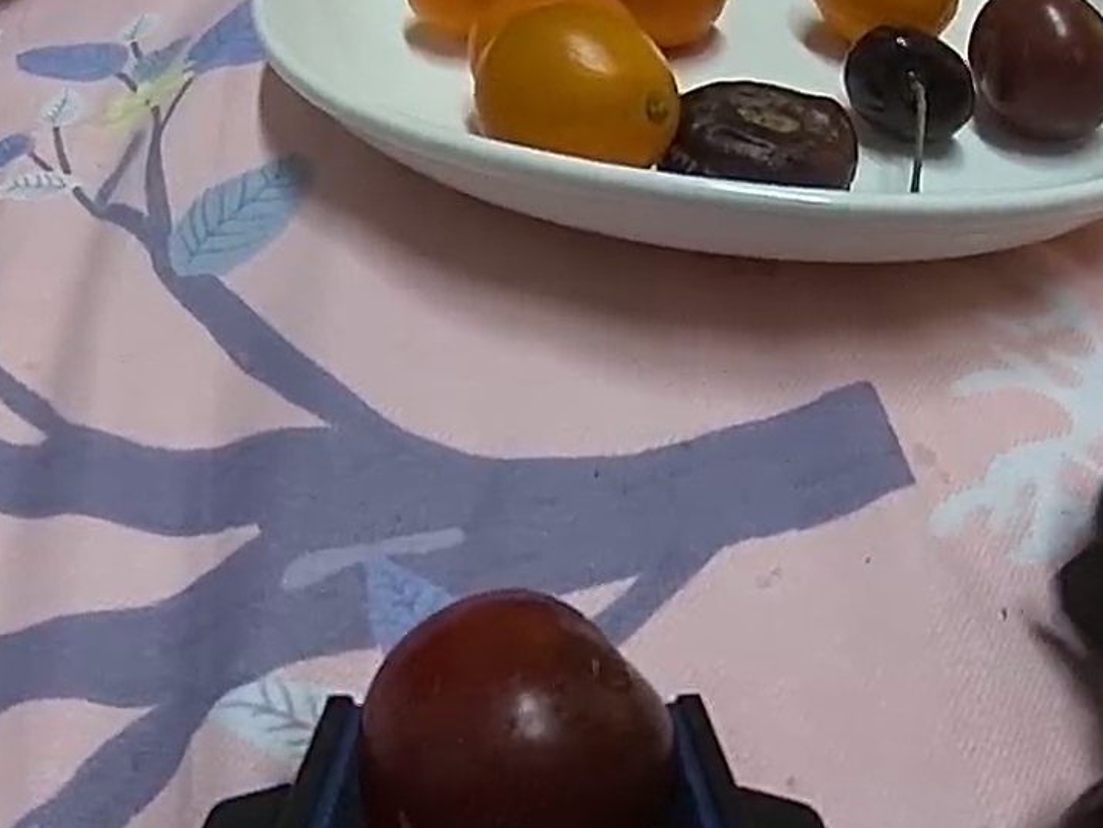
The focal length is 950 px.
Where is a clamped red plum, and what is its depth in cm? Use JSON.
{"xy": [515, 750], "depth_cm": 9.8}
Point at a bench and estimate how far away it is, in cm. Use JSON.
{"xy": [200, 366], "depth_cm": 17.8}
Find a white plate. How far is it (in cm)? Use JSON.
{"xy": [1045, 212], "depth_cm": 14.2}
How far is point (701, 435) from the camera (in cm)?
15.9
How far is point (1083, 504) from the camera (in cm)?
14.4
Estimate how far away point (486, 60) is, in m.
0.159
